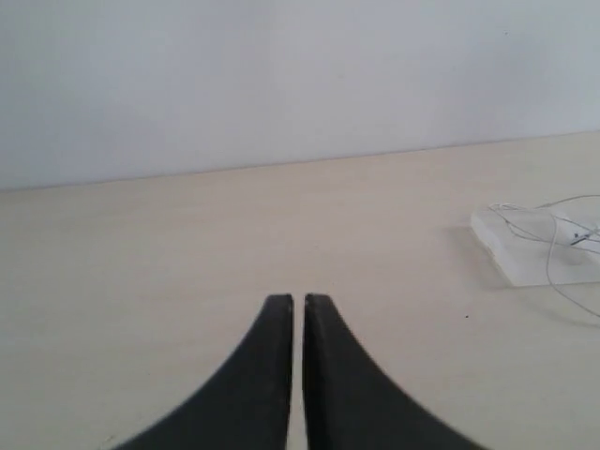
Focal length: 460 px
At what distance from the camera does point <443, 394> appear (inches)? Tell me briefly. Looks like 12.8 in.
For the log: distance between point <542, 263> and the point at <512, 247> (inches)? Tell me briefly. It comes to 1.3 in.
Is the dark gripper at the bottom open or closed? Nearly closed
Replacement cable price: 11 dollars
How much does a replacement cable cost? A replacement cable costs 11 dollars.
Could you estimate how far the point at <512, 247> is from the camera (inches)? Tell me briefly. The depth is 18.7 in.
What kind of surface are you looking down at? It is a plain, light beige surface with a pale wall behind it.
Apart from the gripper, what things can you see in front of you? A flat white object and thin wires
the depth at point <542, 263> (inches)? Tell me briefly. It's about 17.7 in away.
